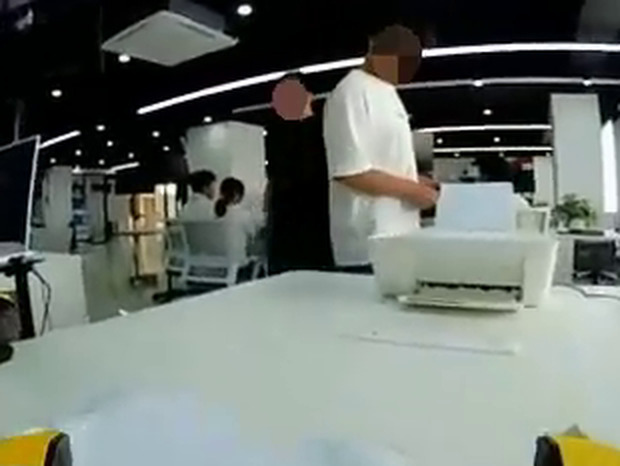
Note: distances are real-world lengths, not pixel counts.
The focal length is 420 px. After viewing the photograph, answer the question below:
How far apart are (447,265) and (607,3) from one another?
3626 mm

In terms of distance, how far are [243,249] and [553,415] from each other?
10.038 ft

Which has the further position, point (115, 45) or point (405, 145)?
point (115, 45)

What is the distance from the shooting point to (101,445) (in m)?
0.319

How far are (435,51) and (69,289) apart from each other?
12.941 feet

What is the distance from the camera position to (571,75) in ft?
14.476

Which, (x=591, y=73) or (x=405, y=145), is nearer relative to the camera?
(x=405, y=145)

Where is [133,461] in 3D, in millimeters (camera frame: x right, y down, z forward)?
(-151, 194, 300)

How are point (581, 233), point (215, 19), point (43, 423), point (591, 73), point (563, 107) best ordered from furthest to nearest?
1. point (563, 107)
2. point (591, 73)
3. point (215, 19)
4. point (581, 233)
5. point (43, 423)

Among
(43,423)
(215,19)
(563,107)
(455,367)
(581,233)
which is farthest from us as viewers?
(563,107)

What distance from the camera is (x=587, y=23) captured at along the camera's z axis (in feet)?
10.127

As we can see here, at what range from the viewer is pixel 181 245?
10.928 ft

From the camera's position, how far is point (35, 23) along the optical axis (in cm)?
68.3

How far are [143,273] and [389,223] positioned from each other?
434.1 centimetres

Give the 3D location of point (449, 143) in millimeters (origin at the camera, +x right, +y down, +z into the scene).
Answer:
(2009, -1312, 5785)

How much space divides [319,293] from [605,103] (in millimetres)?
6205

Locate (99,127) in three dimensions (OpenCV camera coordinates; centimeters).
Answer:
(-283.8, -146.1, 507.6)

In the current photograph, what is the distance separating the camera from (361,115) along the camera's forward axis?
4.421ft

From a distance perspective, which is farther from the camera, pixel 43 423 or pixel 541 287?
pixel 541 287

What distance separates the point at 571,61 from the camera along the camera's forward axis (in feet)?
13.633

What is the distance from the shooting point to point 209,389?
0.468 metres

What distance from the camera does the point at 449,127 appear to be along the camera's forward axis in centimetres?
575.9

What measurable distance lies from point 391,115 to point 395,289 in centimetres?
74.0
